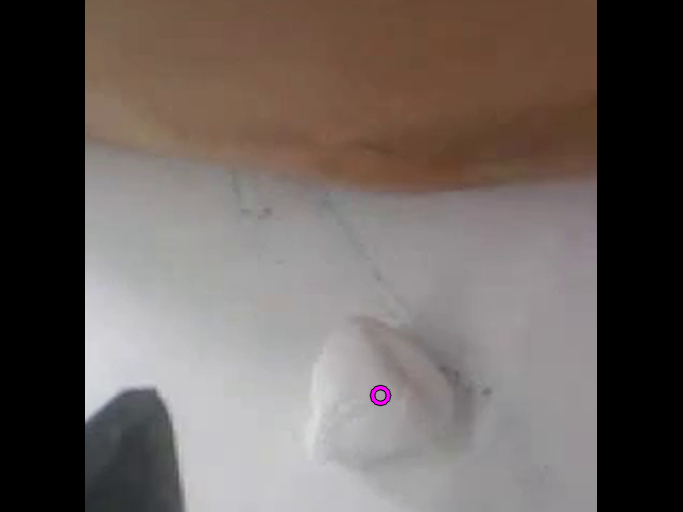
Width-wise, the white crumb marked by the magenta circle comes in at 0.9 inches.
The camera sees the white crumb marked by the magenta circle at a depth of 6.6 inches.
